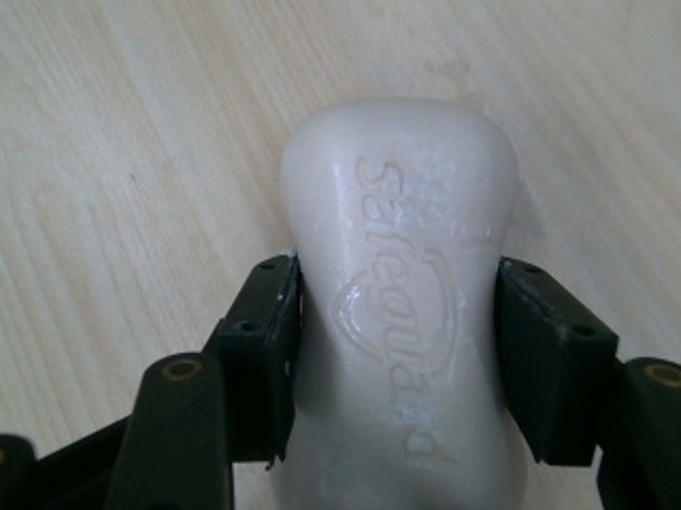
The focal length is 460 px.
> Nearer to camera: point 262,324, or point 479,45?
Point 262,324.
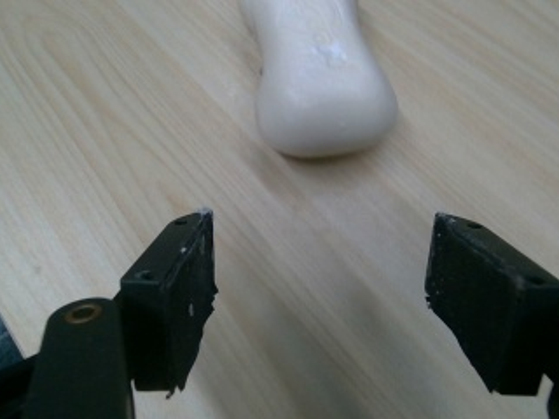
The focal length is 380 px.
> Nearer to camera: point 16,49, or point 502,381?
Point 502,381.
